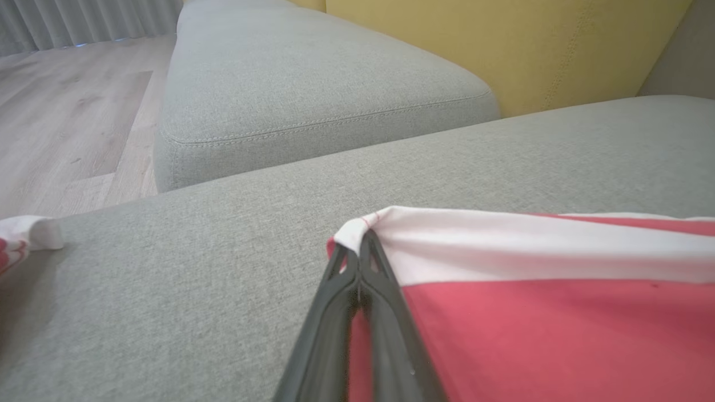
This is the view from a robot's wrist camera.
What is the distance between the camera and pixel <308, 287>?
The distance between the lens and pixel <308, 287> is 12.5 cm.
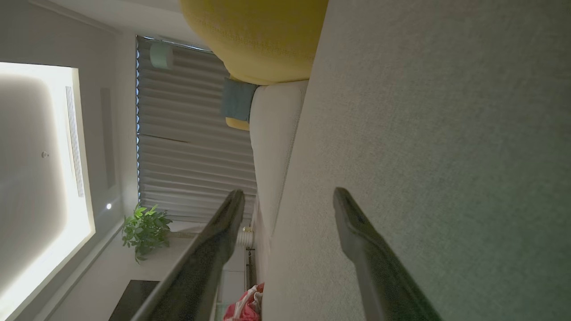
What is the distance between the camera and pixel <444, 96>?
The distance between the lens and pixel <444, 96> is 12.4 cm.
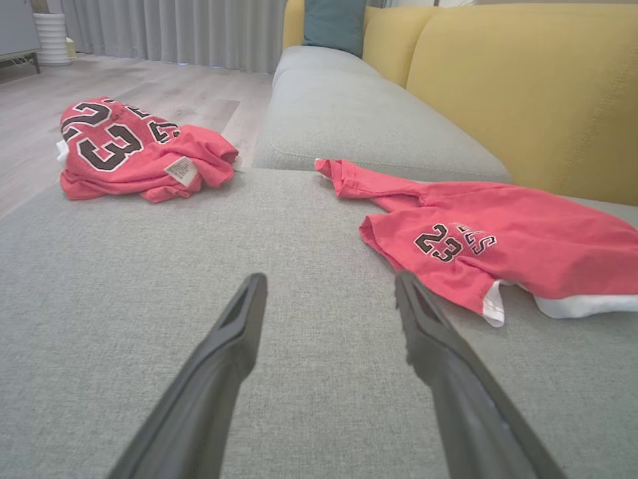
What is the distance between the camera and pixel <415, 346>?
The distance between the lens and pixel <415, 346> is 8.0 cm.
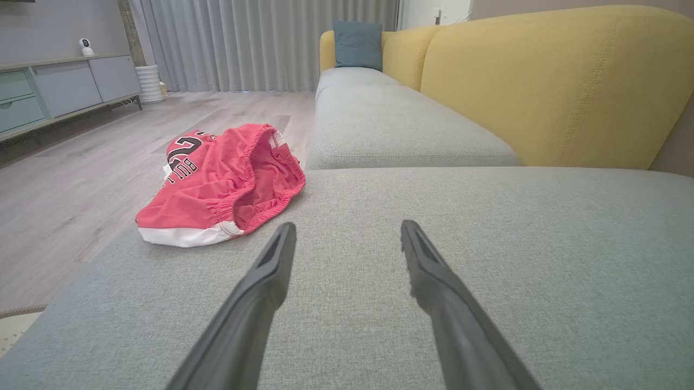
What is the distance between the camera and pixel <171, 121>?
The distance between the lens and pixel <171, 121> is 220.4 cm.
